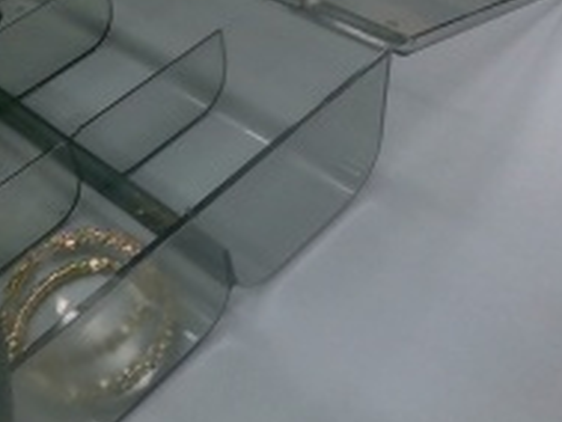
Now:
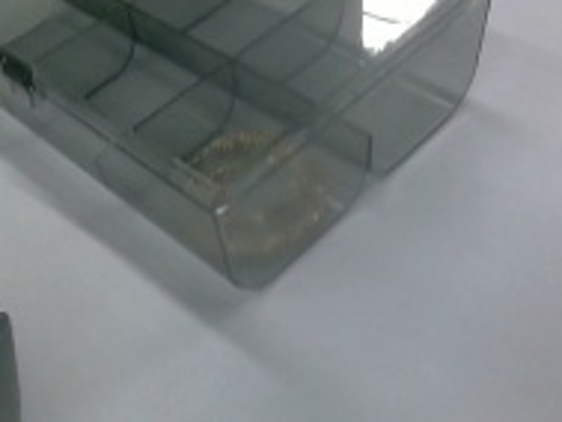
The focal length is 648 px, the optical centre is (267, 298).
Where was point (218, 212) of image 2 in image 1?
out of view
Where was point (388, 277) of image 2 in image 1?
out of view
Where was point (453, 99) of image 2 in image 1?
[353, 183]
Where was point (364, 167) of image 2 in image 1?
[226, 283]
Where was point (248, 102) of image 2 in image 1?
[98, 184]
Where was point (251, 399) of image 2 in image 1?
out of view
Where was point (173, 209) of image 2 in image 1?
out of view
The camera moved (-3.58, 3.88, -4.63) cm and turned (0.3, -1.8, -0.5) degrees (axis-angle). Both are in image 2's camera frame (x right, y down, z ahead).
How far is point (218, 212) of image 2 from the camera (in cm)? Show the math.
In image 1: out of view, so can't triangulate
Depth ≈ 15.9 cm
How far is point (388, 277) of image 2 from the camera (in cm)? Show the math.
In image 1: out of view, so can't triangulate
Depth ≈ 19.6 cm
